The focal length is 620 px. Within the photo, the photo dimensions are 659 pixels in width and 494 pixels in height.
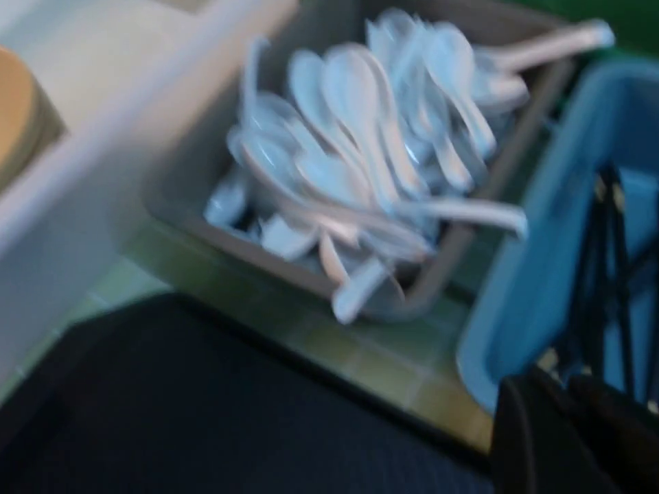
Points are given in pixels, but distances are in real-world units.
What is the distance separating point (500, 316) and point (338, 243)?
0.368 ft

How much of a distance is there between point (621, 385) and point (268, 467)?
23.0 centimetres

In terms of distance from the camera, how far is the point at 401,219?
0.403 m

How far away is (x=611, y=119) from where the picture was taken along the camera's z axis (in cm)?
46.2

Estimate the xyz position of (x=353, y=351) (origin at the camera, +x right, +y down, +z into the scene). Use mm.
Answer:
(17, 73, 432)

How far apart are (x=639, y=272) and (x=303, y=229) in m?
0.234

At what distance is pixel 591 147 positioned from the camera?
1.519 feet

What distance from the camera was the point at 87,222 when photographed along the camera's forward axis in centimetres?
41.4

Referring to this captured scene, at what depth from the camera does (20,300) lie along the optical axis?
0.386 meters

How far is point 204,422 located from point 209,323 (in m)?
0.072

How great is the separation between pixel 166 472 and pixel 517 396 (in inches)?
13.39

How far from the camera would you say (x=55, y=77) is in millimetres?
597

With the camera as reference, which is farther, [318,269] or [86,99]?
[86,99]

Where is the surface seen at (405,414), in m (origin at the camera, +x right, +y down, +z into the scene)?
(0.049, 0.109, 0.404)

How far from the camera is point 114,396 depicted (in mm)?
426

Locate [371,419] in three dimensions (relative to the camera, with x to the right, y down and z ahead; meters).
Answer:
(0.027, 0.112, 0.403)

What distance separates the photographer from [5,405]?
0.413 meters

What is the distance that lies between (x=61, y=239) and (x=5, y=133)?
0.100m

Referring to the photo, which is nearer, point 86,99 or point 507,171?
point 507,171

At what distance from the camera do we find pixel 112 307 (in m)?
0.462
